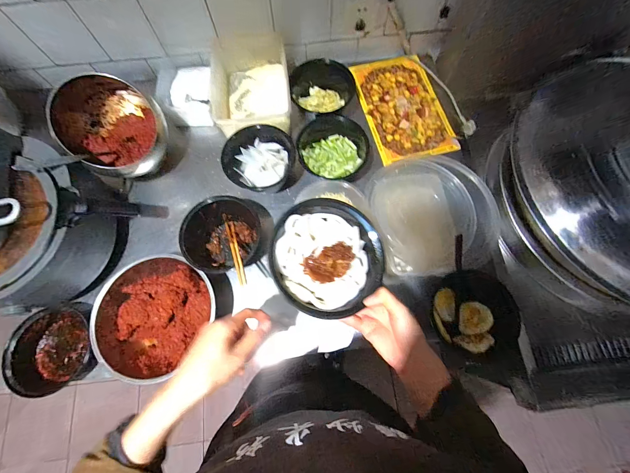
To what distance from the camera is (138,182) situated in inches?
27.81

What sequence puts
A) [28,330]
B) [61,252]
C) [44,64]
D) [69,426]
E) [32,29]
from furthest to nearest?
[69,426]
[44,64]
[32,29]
[28,330]
[61,252]

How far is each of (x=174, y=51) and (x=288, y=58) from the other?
1.041 ft

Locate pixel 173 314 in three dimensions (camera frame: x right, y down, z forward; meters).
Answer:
(-0.294, 0.163, 0.562)

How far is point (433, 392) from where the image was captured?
349mm

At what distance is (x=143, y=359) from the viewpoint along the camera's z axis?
0.56 metres

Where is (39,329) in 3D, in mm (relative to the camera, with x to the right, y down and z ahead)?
(-607, 204, 595)

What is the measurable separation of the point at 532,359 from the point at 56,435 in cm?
193.3

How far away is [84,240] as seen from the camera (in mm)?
547

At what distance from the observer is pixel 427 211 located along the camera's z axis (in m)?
0.62

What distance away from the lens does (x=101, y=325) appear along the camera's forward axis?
547 mm

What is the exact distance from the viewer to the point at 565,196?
0.54 meters

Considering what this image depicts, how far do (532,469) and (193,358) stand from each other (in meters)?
1.82

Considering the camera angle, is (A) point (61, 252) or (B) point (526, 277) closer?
(A) point (61, 252)

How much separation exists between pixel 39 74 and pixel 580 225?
1372 mm

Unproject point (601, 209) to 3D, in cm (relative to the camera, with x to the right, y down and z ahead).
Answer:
(55.7, -5.3, 52.5)

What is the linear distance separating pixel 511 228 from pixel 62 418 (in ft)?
6.53

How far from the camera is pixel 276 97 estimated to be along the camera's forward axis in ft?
2.58

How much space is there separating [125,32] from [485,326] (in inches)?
44.00

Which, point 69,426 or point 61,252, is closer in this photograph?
point 61,252

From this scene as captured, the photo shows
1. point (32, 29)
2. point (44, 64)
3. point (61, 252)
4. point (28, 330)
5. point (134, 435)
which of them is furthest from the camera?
point (44, 64)

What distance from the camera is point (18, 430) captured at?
4.098 ft
